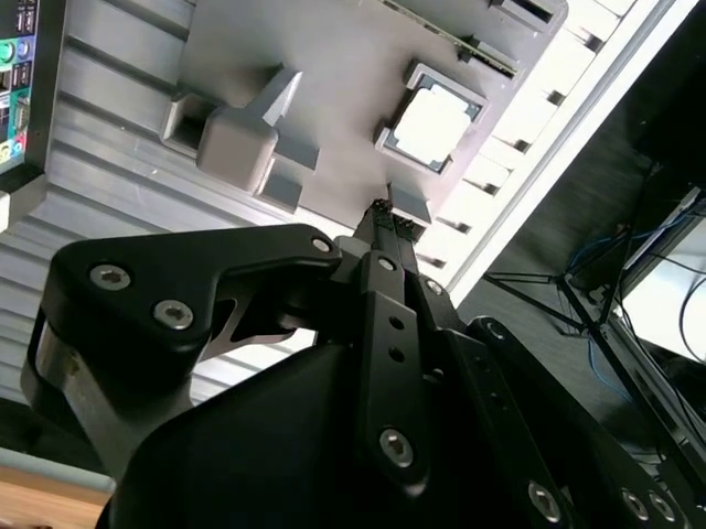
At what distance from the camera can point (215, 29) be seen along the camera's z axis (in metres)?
0.288

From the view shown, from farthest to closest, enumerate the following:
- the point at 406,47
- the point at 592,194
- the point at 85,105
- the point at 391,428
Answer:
the point at 592,194 > the point at 85,105 > the point at 406,47 > the point at 391,428

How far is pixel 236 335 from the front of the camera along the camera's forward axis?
10.5cm

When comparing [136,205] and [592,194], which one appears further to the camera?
[592,194]

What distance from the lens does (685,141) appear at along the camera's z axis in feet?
3.356

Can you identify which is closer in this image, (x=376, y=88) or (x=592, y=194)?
(x=376, y=88)

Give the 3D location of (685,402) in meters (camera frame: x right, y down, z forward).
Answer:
(0.790, 0.332, 1.022)

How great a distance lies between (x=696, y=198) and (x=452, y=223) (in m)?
0.954

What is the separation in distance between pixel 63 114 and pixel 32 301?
0.200 meters

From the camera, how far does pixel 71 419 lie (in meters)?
0.084

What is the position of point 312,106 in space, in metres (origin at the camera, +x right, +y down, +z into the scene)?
(-0.027, -0.112, 0.313)

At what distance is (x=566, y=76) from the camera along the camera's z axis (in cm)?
30.6

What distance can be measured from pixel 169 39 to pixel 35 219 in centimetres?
20.2

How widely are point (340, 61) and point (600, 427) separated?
273 millimetres

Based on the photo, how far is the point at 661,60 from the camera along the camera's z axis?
3.464 ft

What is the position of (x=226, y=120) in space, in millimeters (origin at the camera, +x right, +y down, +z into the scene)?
(-52, -59, 182)

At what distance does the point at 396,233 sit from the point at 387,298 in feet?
0.190

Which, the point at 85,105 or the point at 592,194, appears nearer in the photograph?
the point at 85,105

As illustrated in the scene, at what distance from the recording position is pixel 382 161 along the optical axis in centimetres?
33.5

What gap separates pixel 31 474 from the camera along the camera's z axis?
0.817m

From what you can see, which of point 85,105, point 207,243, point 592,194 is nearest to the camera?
point 207,243

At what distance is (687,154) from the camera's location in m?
1.007

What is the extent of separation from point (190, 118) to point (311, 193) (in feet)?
0.339
